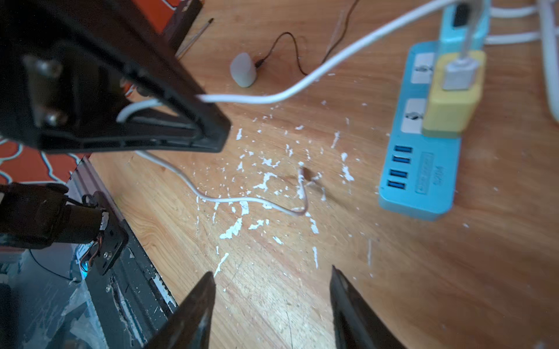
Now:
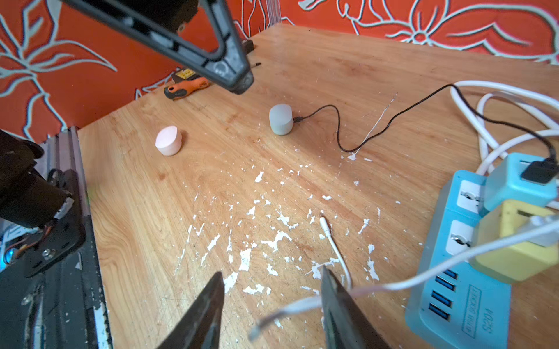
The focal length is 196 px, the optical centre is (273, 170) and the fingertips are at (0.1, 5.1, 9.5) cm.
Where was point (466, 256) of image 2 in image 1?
[419, 128]
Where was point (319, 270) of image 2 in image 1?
[303, 191]
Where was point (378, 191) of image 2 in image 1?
[345, 101]
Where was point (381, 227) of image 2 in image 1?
[351, 134]
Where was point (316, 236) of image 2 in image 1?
[296, 164]
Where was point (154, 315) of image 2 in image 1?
[192, 268]
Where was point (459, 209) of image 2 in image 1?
[414, 86]
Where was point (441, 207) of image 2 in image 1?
[399, 91]
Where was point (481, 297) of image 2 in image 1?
[433, 158]
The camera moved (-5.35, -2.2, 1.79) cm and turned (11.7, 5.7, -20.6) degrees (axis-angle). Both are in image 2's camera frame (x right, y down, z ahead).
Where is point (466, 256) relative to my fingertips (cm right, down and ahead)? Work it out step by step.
Match in image 1: (419, 128)
Lens distortion: small
Without the rotation = (419, 128) rotated by (-11.7, -5.7, 20.6) degrees = (390, 216)
Disparity in x = 390 − 466 = -76 px
Pixels from centre = 390 − 273 = 117 px
Depth = (focal length × move right − pixels from centre × move ahead) ÷ disparity = (196 × (-5.35) − 117 × 1.79) ÷ (-76) = (-1048.6 − 209.43) ÷ (-76) = -1258.03 ÷ (-76) = 16.6 cm
Right of the camera ≈ 16.4 cm
Down from the camera ≈ 6.9 cm
From the fingertips = (right, down, depth) − fingertips = (16.4, 6.9, 16.6) − (0.1, 5.1, 9.5) = (16.3, 1.8, 7.1) cm
Is that point where the fingertips would close? no
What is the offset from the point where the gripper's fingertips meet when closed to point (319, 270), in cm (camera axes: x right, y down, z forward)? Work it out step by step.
Match in image 1: (303, 191)
Lens distortion: small
Without the rotation = (303, 191) rotated by (-11.7, -5.7, 20.6) degrees = (268, 238)
Disparity in x = 268 − 319 = -51 px
Pixels from centre = 268 − 273 = -5 px
Depth = (focal length × move right − pixels from centre × move ahead) ÷ disparity = (196 × (-5.35) − (-5) × 1.79) ÷ (-51) = (-1048.6 − (-8.95)) ÷ (-51) = -1039.65 ÷ (-51) = 20.4 cm
Right of the camera ≈ 4.8 cm
Down from the camera ≈ 9.8 cm
From the fingertips = (right, down, depth) − fingertips = (4.8, 9.8, 20.4) − (0.1, 5.1, 9.5) = (4.7, 4.7, 10.9) cm
Is that point where the fingertips would close? no
